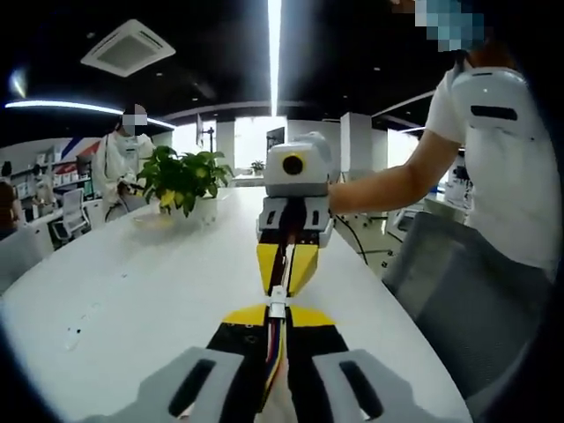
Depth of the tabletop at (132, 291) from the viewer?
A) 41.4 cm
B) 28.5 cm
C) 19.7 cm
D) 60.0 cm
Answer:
B) 28.5 cm
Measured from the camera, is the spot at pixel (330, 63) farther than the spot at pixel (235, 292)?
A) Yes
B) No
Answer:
A) Yes
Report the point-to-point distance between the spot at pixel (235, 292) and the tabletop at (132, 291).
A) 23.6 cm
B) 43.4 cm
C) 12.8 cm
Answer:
A) 23.6 cm
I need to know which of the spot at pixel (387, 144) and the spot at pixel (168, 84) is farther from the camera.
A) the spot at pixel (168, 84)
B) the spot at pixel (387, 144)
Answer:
B) the spot at pixel (387, 144)
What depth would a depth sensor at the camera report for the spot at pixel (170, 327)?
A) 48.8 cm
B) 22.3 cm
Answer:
B) 22.3 cm
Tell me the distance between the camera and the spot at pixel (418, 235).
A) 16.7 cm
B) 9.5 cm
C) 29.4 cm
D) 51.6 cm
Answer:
C) 29.4 cm
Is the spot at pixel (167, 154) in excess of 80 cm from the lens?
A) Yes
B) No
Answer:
B) No
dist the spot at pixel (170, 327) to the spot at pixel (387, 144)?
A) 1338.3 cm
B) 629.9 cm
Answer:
B) 629.9 cm
